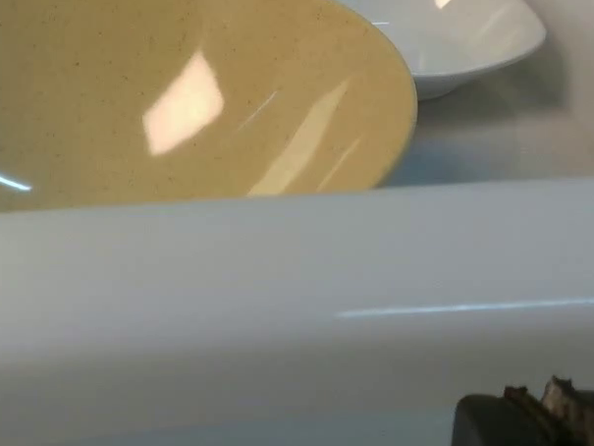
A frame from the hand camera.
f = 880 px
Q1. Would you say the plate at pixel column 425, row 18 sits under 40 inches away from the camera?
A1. yes

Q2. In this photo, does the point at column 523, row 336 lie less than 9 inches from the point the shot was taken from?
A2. yes

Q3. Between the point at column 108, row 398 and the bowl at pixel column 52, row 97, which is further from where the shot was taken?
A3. The bowl at pixel column 52, row 97 is farther.

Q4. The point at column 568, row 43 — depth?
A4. Close to 18.5 inches.

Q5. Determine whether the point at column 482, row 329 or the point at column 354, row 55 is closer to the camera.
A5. It looks like the point at column 482, row 329 is nearer.

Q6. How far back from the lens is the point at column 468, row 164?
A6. Depth: 16.6 inches.

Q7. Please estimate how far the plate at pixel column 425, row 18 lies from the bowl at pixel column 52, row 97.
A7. roughly 9.1 inches

